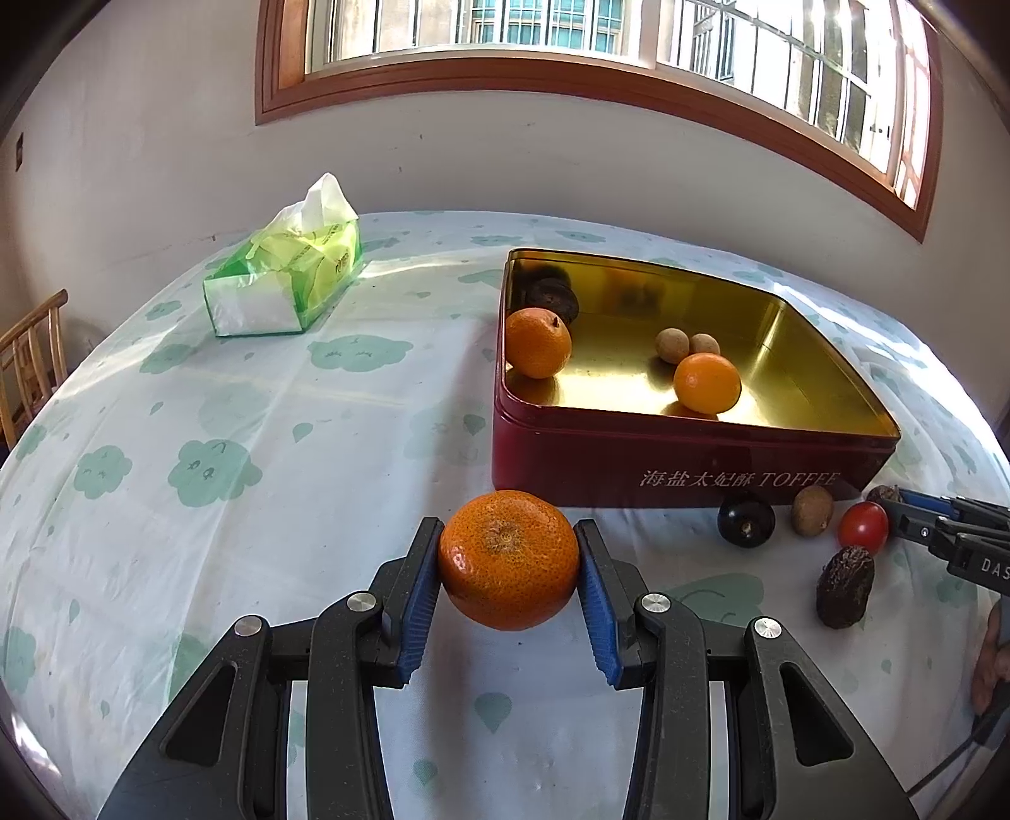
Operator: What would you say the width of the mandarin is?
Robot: 3.8 cm
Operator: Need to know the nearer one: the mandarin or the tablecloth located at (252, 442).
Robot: The mandarin
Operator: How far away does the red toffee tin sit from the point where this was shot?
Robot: 13.8 cm
